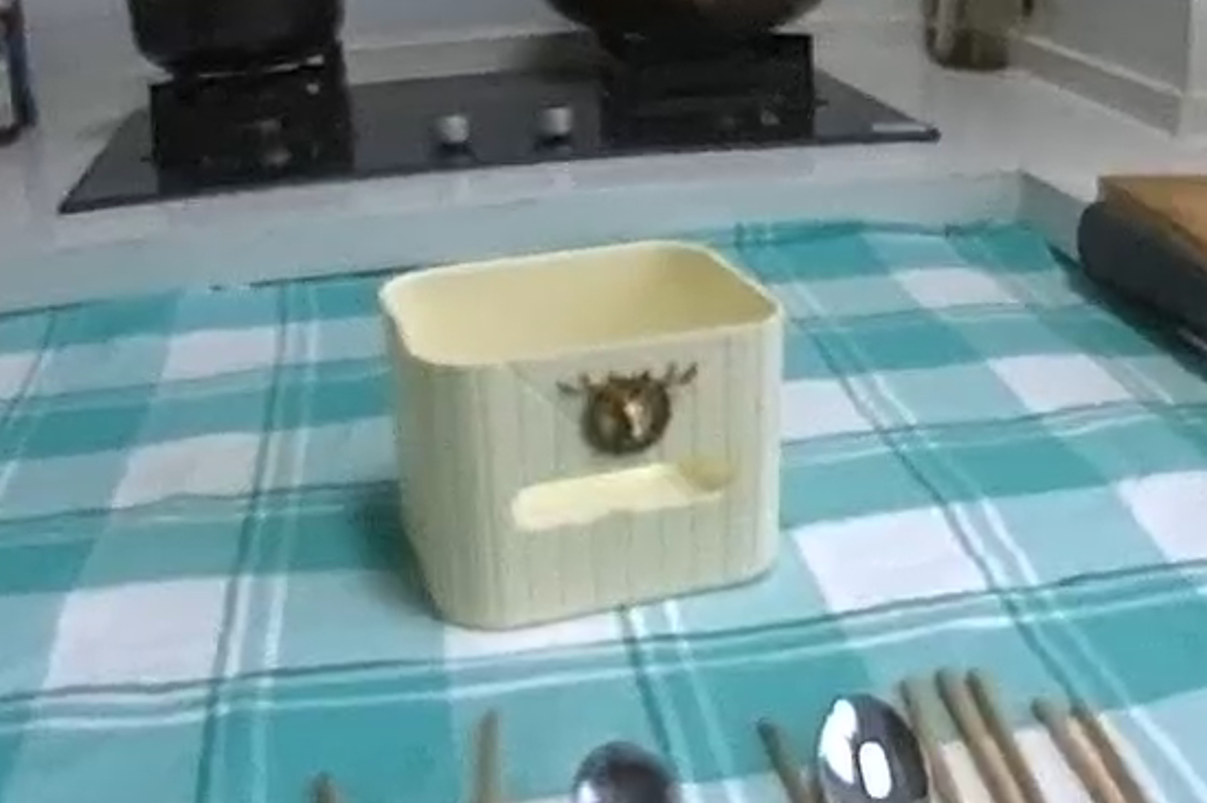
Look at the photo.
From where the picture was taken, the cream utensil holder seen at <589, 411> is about 54 centimeters away.
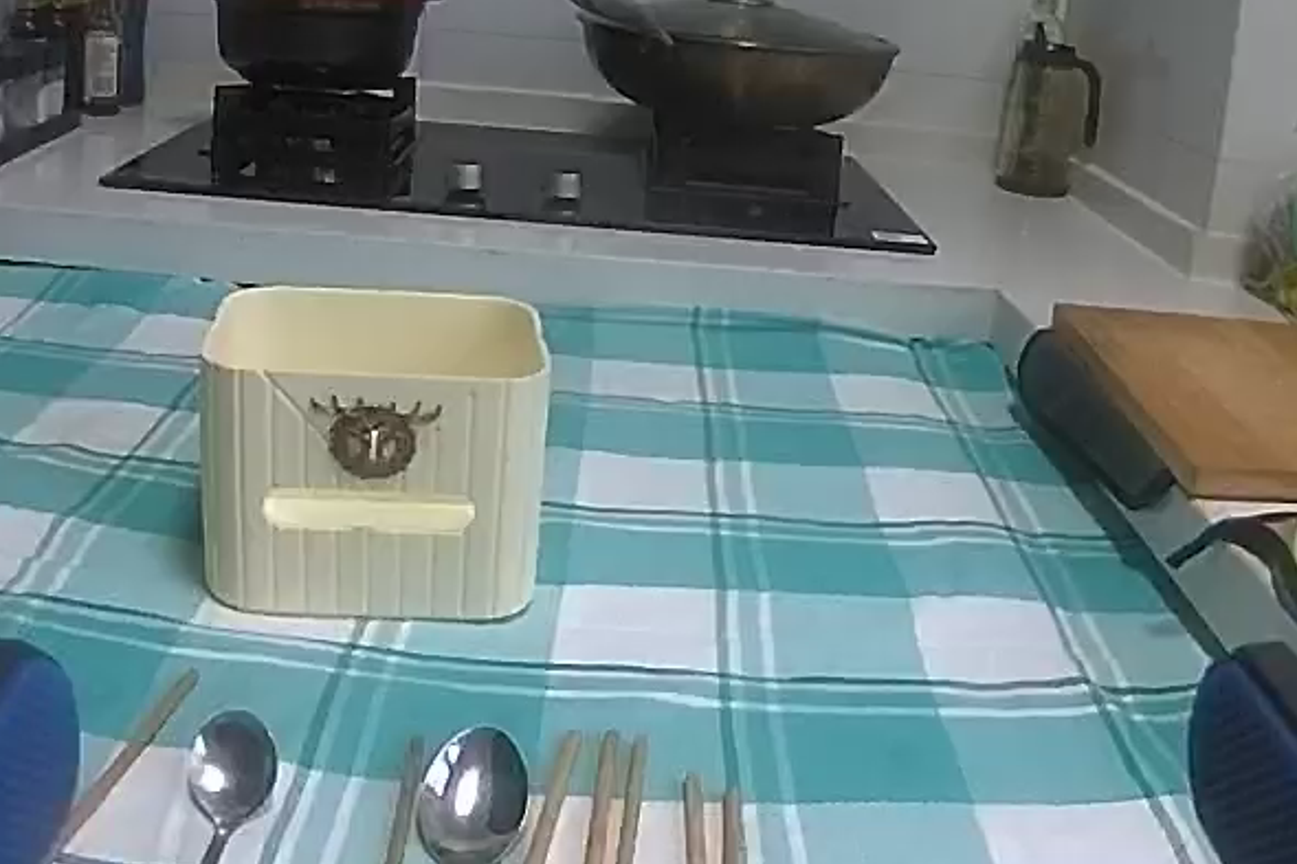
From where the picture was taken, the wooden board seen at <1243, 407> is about 75 centimeters away.
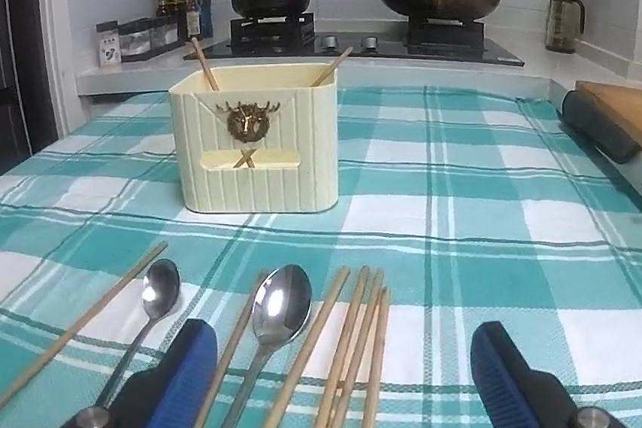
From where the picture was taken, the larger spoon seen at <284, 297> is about 30 centimeters away.
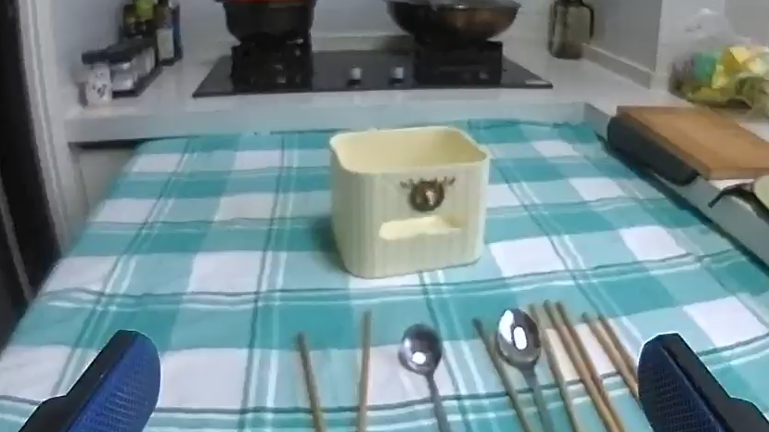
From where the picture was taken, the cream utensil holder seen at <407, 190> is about 57 centimeters away.
